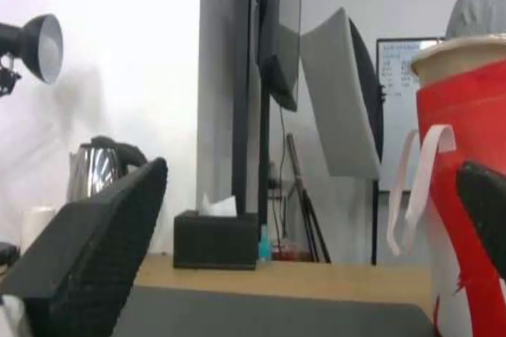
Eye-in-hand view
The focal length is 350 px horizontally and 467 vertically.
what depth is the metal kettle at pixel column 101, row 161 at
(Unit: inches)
approx. 33.7 inches
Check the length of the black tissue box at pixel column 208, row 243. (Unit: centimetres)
approx. 20.2 centimetres
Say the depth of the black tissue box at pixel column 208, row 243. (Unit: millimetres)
approx. 848 millimetres
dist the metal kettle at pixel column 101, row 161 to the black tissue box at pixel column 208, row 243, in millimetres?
approx. 306 millimetres
